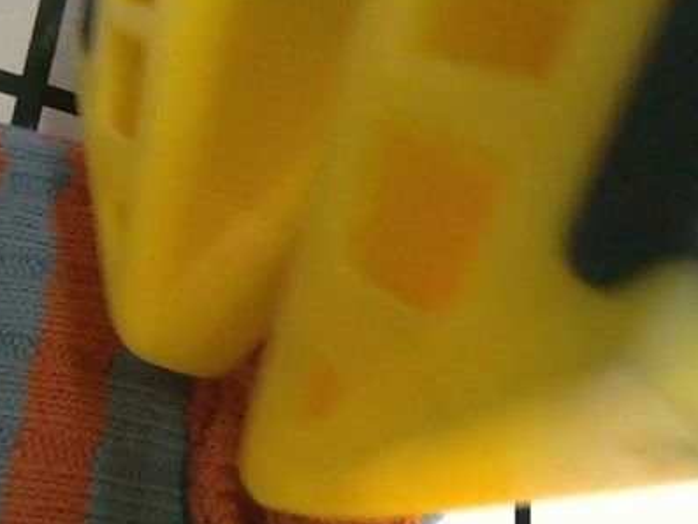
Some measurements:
Question: Given 70 millimetres, is point <57, 39> nearer the camera than that?
Answer: No

Question: Given 40 millimetres, is point <183, 18> nearer the camera than that?
Answer: No

Question: Given 100 millimetres, is point <241, 303> nearer the camera than that?
Answer: Yes

Question: Given 56 millimetres, is point <603, 85> nearer the camera than that?
Answer: Yes

Question: Given 66 millimetres, is point <561, 71> nearer the camera than that?
Answer: Yes

Question: Given 60 millimetres, is point <164, 493> nearer the camera than that?
Answer: No

Question: In this picture, how far from the camera is point <171, 494> in millimetres?
Answer: Approximately 91 millimetres

Question: what is distance between point <164, 493> and point <57, 39>
Use millimetres.
Answer: Approximately 75 millimetres

